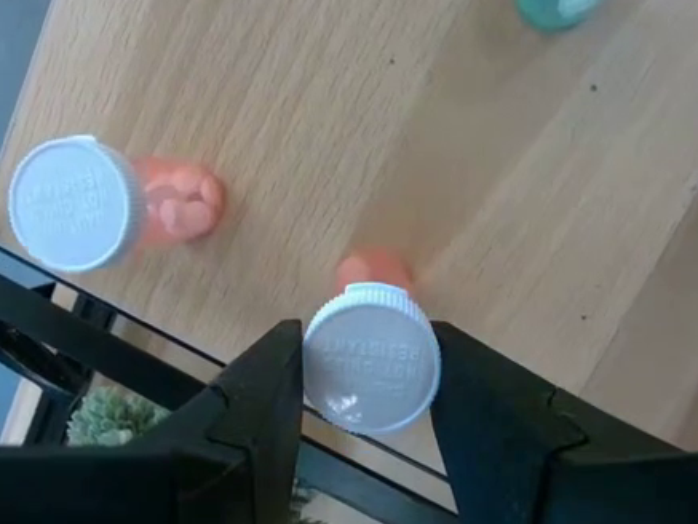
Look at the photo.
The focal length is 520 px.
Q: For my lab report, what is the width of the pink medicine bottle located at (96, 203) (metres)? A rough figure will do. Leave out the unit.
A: 0.02
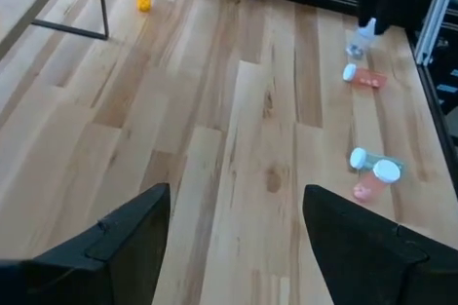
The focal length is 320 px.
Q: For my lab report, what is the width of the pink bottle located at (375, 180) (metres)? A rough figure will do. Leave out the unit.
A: 0.03
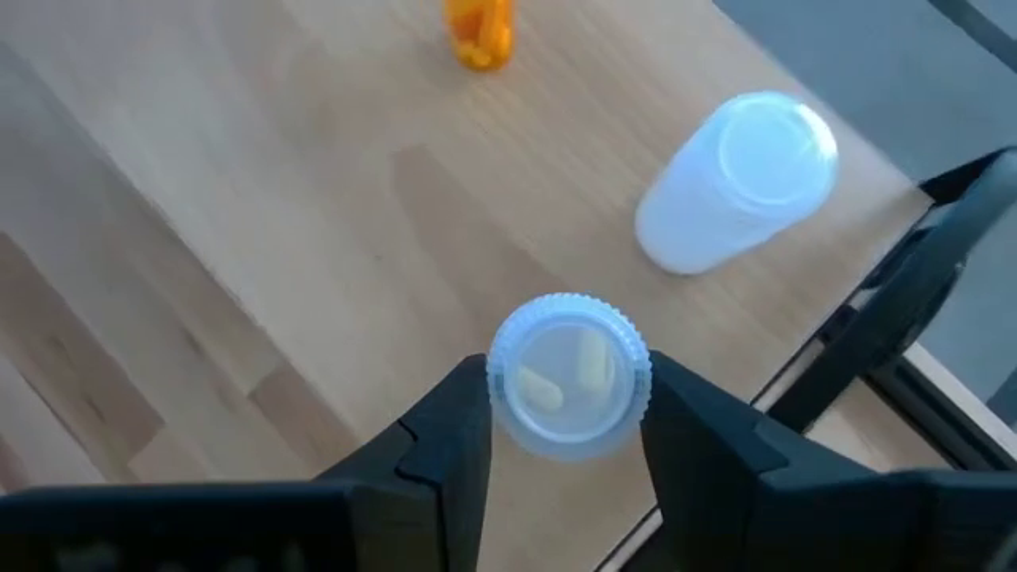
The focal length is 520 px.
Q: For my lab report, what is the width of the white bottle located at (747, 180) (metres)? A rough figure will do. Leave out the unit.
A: 0.03
